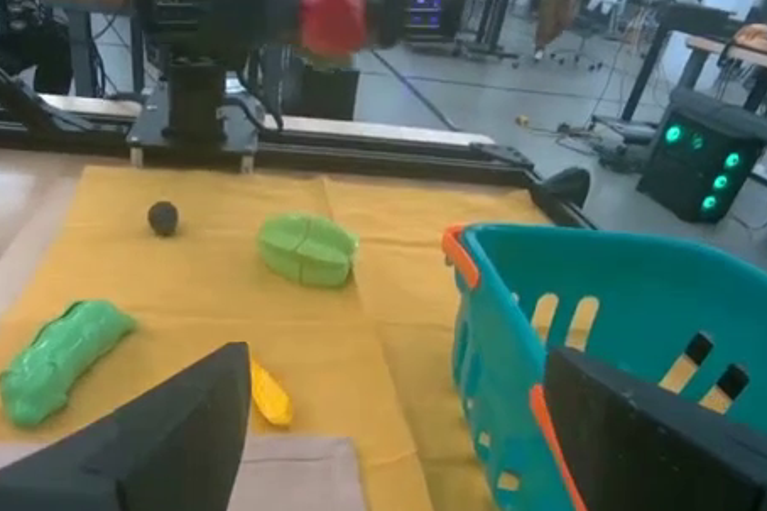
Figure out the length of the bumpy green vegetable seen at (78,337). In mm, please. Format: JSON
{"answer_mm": 79}
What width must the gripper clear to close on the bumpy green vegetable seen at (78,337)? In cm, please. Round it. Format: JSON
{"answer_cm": 3}
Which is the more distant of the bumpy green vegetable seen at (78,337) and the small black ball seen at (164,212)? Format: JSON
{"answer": "small black ball"}
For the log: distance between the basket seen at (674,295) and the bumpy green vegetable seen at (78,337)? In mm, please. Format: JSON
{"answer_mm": 329}
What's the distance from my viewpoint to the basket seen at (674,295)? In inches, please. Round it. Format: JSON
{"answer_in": 12}
